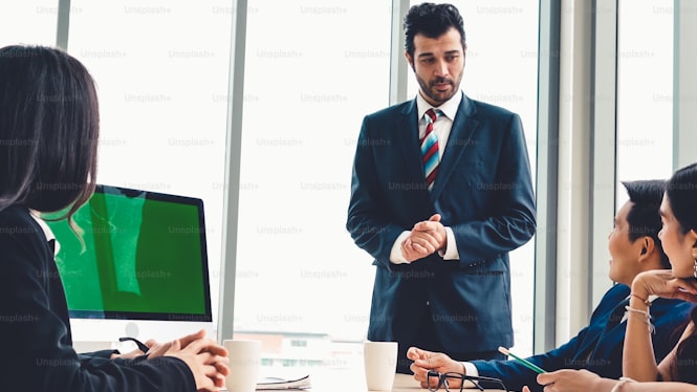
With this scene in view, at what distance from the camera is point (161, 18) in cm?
387

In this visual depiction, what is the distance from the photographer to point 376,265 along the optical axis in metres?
2.96

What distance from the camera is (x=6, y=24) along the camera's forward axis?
380 centimetres

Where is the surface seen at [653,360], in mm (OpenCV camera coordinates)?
(647, 348, 1853)

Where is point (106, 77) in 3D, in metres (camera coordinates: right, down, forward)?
(-1.03, -0.51, 3.78)

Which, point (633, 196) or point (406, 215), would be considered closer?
point (633, 196)

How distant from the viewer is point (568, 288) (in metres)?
3.90

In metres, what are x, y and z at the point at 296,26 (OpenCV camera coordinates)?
(-0.24, -0.77, 4.00)

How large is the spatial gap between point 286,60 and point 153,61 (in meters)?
0.58

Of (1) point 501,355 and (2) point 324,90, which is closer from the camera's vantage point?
(1) point 501,355

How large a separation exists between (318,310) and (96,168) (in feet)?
8.20

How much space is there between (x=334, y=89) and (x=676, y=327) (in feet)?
7.70

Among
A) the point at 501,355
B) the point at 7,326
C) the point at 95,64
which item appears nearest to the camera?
the point at 7,326

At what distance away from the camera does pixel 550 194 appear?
4.07 meters

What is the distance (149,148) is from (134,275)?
170cm

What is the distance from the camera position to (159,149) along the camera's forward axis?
3818 millimetres

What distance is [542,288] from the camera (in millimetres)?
4046

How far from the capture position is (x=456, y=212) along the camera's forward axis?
2.94 meters

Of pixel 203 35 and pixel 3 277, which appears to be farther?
pixel 203 35

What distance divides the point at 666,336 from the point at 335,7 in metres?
2.54

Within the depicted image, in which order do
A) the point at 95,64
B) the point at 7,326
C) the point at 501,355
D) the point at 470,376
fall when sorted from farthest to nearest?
1. the point at 95,64
2. the point at 501,355
3. the point at 470,376
4. the point at 7,326

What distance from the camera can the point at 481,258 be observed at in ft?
9.04

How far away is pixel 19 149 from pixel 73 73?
0.55 feet
